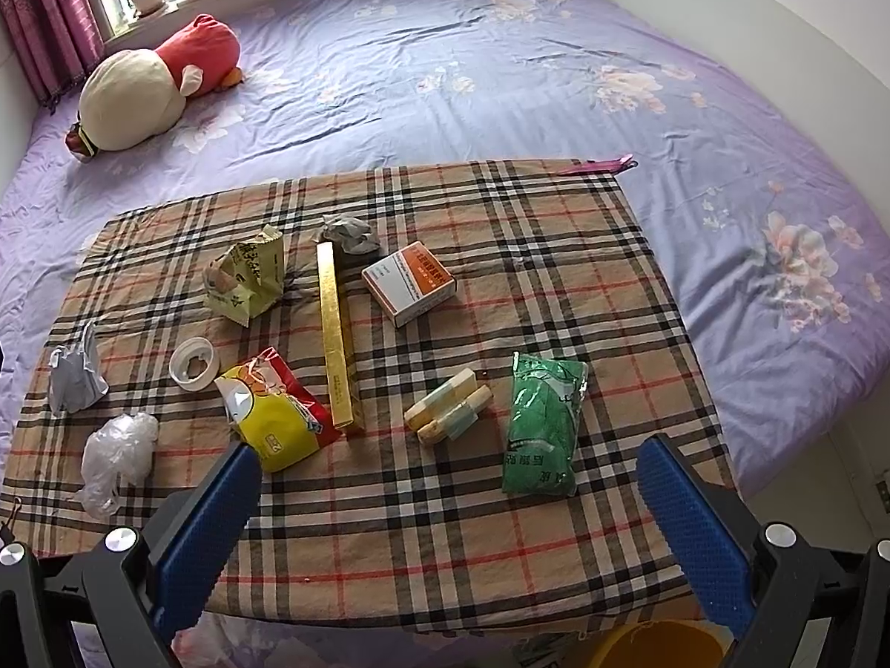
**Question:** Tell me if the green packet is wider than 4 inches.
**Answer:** No

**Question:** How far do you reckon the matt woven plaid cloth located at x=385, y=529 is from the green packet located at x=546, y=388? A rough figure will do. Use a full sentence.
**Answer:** The green packet located at x=546, y=388 lies at a distance from the matt woven plaid cloth located at x=385, y=529 of about 5 inches.

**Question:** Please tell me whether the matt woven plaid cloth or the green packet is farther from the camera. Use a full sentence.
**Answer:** Depth comparison of the matt woven plaid cloth and the green packet: the farther is the green packet.

